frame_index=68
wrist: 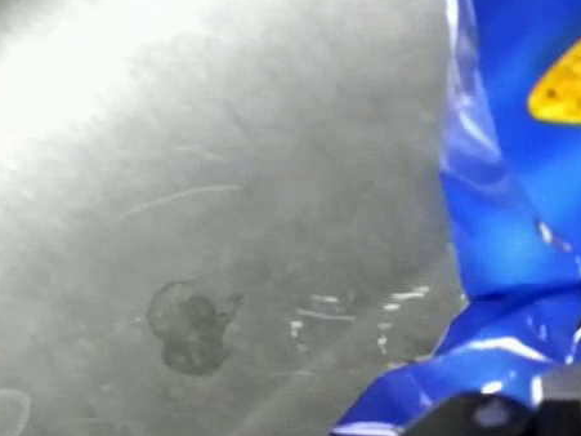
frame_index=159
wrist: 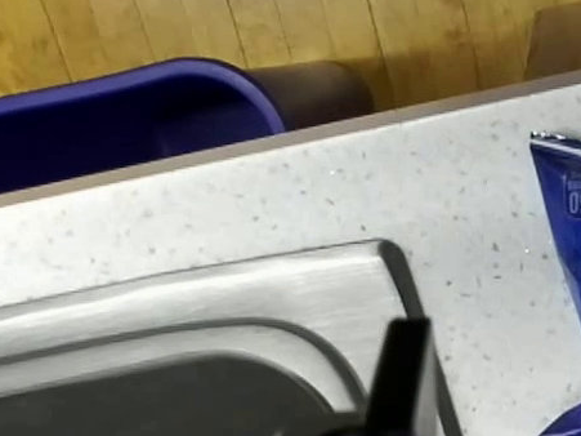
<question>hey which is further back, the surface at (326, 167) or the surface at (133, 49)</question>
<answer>the surface at (133, 49)</answer>
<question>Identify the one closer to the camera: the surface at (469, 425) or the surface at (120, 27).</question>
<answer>the surface at (469, 425)</answer>
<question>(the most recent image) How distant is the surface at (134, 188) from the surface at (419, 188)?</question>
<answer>roughly 11.2 cm</answer>
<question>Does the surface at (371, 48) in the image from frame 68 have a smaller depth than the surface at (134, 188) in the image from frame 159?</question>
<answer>yes</answer>
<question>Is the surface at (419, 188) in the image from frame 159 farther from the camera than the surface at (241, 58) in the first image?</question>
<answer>yes</answer>
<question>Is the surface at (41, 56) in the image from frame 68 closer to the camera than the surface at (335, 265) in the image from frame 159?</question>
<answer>yes</answer>
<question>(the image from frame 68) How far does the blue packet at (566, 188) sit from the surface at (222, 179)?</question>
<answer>roughly 10.5 cm</answer>
